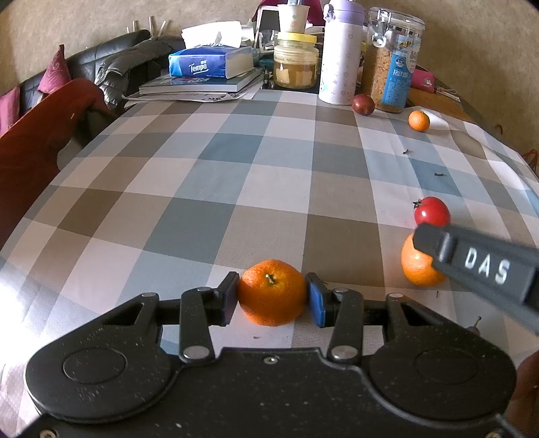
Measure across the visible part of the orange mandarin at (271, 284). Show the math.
Physical size: about 3.8 cm
Edges: (271, 259), (273, 326)
Size in the image = sqrt((273 - 271)^2 + (326 - 259)^2) = 67 px
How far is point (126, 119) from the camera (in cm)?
37.2
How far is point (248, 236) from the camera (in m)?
0.20
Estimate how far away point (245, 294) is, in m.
0.13
